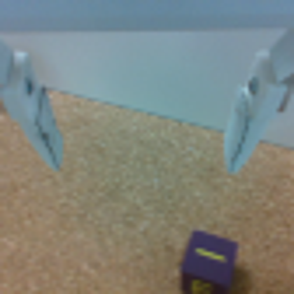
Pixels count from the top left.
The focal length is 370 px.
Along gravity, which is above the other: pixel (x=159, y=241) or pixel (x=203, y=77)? pixel (x=203, y=77)
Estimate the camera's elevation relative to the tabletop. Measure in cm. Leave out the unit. 28.5
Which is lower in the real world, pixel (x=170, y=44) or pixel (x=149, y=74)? pixel (x=149, y=74)
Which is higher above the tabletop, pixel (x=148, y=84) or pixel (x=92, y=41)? pixel (x=92, y=41)
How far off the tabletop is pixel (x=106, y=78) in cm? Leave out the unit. 1.7
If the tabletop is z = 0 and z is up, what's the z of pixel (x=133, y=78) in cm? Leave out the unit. 2.2
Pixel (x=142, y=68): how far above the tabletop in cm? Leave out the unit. 3.1
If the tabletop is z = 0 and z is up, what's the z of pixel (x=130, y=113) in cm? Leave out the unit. 0.0
